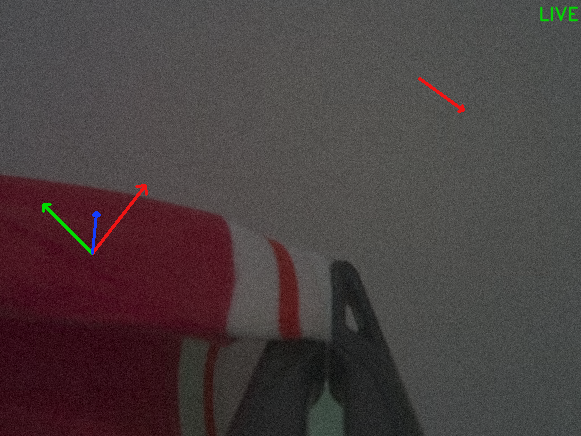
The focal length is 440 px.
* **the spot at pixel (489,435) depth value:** 11.0 in
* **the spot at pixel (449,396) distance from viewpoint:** 10.9 in
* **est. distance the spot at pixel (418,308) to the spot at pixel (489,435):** 3.9 in
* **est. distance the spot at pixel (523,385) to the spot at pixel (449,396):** 1.8 in
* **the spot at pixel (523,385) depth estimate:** 10.6 in
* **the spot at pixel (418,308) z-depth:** 10.5 in
